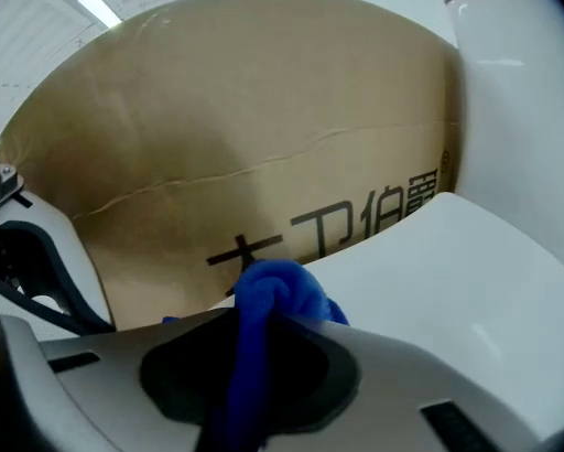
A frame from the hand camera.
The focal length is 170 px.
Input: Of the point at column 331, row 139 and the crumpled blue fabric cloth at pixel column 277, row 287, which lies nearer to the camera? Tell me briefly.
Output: The crumpled blue fabric cloth at pixel column 277, row 287 is the nearer one.
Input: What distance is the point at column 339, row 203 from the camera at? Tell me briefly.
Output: The point at column 339, row 203 sits about 17.2 cm away.
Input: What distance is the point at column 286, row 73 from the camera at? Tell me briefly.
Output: It's 9.9 cm away.
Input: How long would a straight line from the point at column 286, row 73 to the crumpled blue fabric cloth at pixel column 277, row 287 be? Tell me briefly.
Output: Around 15.2 cm, point to point.
